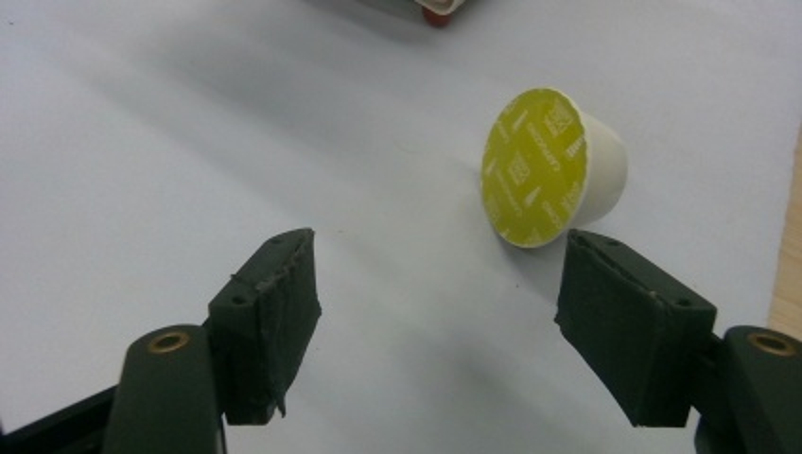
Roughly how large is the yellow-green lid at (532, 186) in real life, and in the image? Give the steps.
Physical size ~ 5.3 cm
Endpoints: (526, 247), (542, 89)
Size in the image = sqrt((542 - 526)**2 + (247 - 89)**2) = 159 px
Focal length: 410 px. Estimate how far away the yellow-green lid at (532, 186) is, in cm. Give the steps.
Distance = focal length * physical size / size in the image = 410 * 5.3 / 159 = 13.7 cm
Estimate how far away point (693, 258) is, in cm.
16.2
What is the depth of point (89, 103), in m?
0.185
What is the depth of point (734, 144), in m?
0.194
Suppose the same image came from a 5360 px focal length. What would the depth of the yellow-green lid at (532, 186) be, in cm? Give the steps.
Distance = focal length * physical size / size in the image = 5360 * 5.3 / 159 = 178.7 cm
